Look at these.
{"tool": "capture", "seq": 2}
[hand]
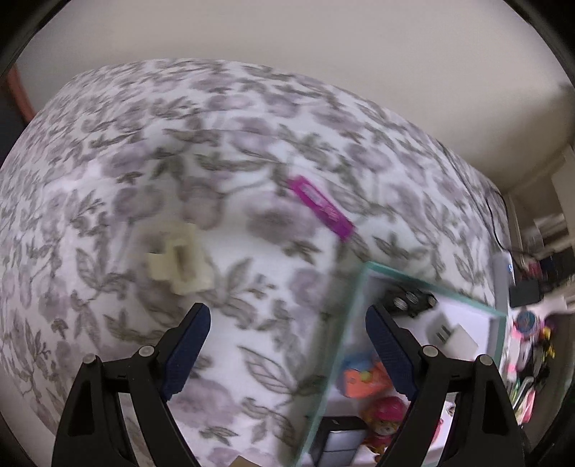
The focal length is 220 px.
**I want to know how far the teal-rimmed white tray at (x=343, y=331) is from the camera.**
16.8 cm from the camera.

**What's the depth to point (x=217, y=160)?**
22.1 cm from the camera.

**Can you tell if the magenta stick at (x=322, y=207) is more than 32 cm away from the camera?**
no

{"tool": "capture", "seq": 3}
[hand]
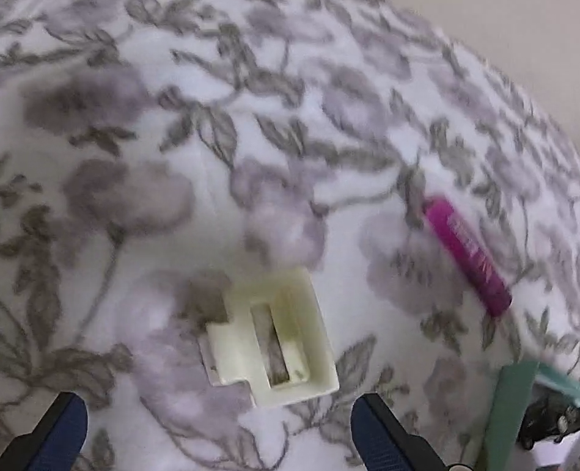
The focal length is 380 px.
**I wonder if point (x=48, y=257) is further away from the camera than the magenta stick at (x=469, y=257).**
no

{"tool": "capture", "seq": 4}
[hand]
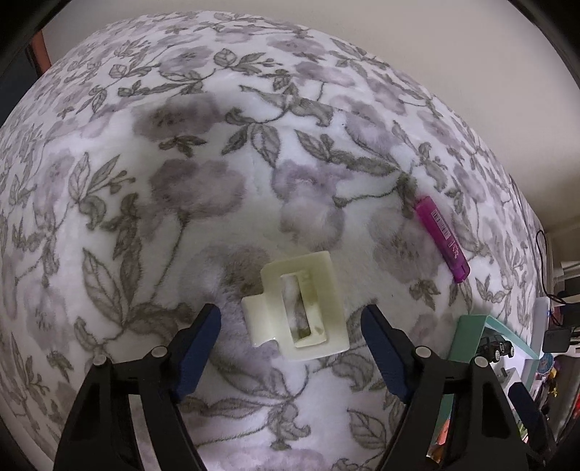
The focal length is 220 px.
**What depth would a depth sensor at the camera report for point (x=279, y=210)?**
Approximately 13.8 cm.

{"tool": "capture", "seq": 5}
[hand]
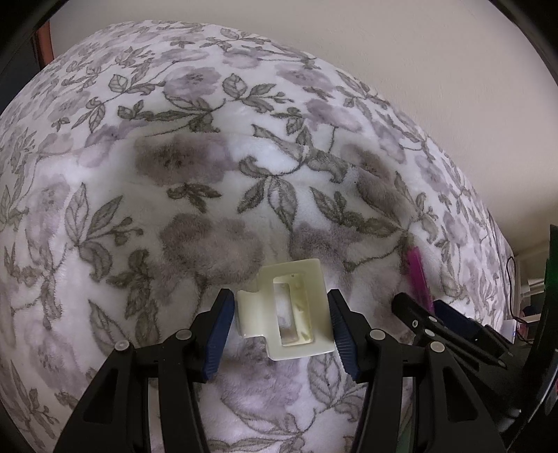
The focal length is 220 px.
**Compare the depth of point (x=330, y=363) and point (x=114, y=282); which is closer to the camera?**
Should be point (x=114, y=282).

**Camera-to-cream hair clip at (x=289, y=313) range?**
That's 10.4 cm.

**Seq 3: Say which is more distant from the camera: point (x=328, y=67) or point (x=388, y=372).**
Probably point (x=328, y=67).

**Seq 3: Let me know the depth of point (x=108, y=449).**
Roughly 12.5 cm from the viewpoint.

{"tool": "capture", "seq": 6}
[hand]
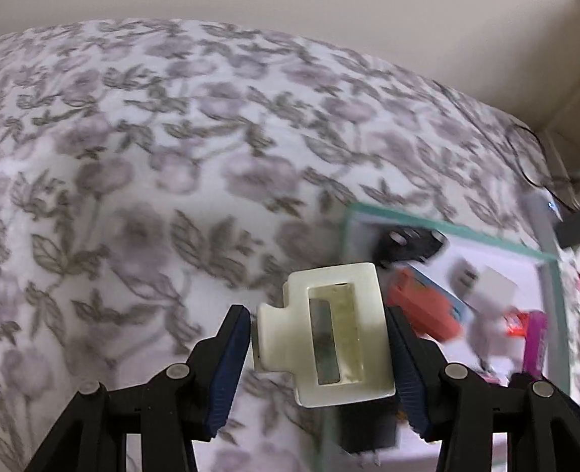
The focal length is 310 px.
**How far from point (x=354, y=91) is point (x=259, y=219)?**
approx 23.3 cm

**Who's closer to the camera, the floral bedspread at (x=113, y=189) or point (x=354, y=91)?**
Looks like the floral bedspread at (x=113, y=189).

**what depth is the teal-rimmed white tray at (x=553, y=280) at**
Close to 28.0 cm.

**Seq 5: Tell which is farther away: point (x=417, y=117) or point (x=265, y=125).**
It's point (x=417, y=117).

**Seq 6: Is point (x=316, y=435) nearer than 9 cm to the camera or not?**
no

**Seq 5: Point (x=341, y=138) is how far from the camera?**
18.8 cm or so.

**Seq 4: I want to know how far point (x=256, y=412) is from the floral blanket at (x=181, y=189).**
Just about 14.8 cm.

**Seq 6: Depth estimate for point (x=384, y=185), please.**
The depth is 30.9 cm.

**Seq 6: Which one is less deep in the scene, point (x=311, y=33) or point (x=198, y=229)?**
That would be point (x=198, y=229).

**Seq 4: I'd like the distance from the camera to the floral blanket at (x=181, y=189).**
I'd say 12.9 cm.

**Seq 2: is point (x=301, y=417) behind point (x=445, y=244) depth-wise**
no

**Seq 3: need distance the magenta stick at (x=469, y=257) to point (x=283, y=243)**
Looks like 11.6 cm.

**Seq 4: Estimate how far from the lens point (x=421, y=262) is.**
Its depth is about 15.2 cm.

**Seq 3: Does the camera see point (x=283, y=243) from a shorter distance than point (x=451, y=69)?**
yes

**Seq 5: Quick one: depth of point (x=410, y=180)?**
Point (x=410, y=180) sits about 20.3 cm away.

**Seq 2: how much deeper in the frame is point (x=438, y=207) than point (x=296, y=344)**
About 8.0 cm.

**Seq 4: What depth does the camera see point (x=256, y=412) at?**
That's 10.8 cm.

